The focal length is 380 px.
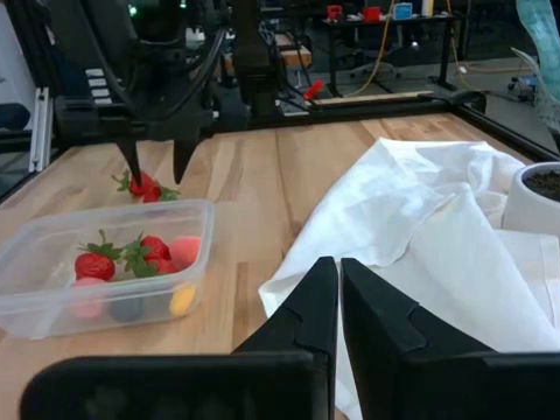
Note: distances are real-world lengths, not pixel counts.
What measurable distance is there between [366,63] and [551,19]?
4.335 metres

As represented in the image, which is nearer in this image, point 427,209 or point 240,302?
point 240,302

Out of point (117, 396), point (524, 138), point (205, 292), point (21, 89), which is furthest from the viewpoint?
point (21, 89)

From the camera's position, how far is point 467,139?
1.982 feet

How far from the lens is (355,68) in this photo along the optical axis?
4.280 m

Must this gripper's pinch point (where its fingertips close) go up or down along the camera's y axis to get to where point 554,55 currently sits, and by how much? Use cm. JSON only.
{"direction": "up", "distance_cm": 13.8}

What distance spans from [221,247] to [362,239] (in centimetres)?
14.4

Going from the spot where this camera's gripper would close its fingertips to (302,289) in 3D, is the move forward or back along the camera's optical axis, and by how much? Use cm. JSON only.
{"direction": "back", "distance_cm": 2.5}

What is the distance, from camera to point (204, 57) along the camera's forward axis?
1.126ft

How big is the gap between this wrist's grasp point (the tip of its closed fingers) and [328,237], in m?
0.270

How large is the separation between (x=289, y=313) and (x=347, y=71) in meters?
4.564

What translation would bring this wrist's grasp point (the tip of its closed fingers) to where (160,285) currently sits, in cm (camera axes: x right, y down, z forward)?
(-10.3, 3.5, 16.6)

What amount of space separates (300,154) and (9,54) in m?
3.315

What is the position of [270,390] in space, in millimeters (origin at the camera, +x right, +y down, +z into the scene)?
(-1, 17, 36)

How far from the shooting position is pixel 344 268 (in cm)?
9.6

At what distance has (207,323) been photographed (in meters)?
0.304

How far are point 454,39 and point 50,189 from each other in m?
4.699

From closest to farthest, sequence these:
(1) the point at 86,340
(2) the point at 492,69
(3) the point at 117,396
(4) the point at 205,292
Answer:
1. (3) the point at 117,396
2. (1) the point at 86,340
3. (4) the point at 205,292
4. (2) the point at 492,69

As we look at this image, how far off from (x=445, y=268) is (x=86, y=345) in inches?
11.02

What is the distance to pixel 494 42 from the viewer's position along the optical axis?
4218 mm

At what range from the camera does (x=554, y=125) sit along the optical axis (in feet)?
0.861

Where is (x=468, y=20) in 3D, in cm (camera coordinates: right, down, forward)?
(210.6, -212.0, 405.4)

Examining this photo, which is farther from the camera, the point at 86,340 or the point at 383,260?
the point at 383,260

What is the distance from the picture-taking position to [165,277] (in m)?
0.277

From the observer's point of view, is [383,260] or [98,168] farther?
[98,168]

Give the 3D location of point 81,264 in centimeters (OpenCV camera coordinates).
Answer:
(-16.2, 4.4, 32.4)

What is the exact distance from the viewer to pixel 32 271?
348mm
